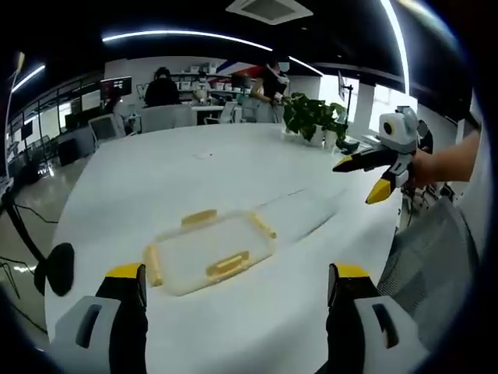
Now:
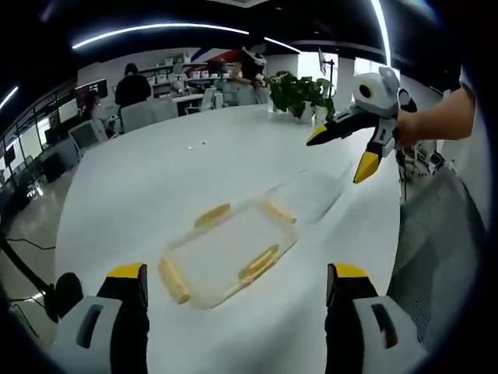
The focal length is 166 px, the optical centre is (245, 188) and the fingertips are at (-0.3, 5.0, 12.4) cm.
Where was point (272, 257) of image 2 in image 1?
[242, 263]
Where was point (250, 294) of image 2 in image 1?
[215, 291]
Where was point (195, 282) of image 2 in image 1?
[171, 272]
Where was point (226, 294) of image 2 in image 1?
[194, 287]
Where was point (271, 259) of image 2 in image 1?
[241, 265]
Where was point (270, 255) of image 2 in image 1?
[239, 260]
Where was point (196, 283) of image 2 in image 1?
[171, 273]
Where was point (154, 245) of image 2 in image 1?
[144, 235]
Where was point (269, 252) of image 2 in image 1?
[238, 256]
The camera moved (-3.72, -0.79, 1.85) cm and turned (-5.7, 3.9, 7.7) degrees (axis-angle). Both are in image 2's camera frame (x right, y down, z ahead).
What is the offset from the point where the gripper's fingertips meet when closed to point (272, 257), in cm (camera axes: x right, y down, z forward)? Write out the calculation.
Same point in image 1: (242, 263)
Lens distortion: small
Corrected for the turn = (242, 263) rotated by (5.7, -3.9, -7.7) degrees = (240, 245)
Disparity in x = 240 - 272 = -32 px
Pixels from centre = 240 - 245 = -5 px
Depth = (focal length * move right - pixels from centre * move ahead) / disparity = (166 * (-3.72) - (-5) * 1.85) / (-32) = (-617.52 - (-9.25)) / (-32) = -608.27 / (-32) = 19.0 cm
Right of the camera ~ 3.4 cm
Down from the camera ~ 8.5 cm
Offset = (right, down, depth) - fingertips = (3.4, 8.5, 19.0) - (-0.3, 5.0, 12.4) = (3.7, 3.5, 6.6) cm
Between the fingers? no
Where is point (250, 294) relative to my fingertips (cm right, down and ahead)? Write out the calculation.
Same point in image 1: (215, 291)
Lens distortion: too large to triangulate
Estimated depth ~ 16.1 cm
Right of the camera ~ 0.5 cm
Down from the camera ~ 12.0 cm
Offset = (right, down, depth) - fingertips = (0.5, 12.0, 16.1) - (-0.3, 5.0, 12.4) = (0.8, 7.0, 3.7) cm
Between the fingers? no
